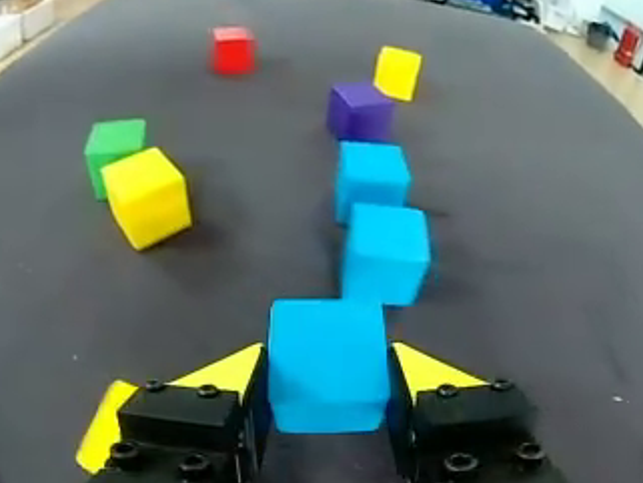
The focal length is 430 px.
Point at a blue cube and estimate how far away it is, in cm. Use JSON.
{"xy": [385, 251], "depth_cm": 15.9}
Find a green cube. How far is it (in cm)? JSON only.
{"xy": [115, 139], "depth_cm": 19.1}
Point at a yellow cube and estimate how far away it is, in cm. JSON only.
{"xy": [145, 189], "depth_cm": 16.7}
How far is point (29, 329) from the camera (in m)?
0.134
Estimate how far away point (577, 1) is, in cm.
401.6
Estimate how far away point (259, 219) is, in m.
0.204
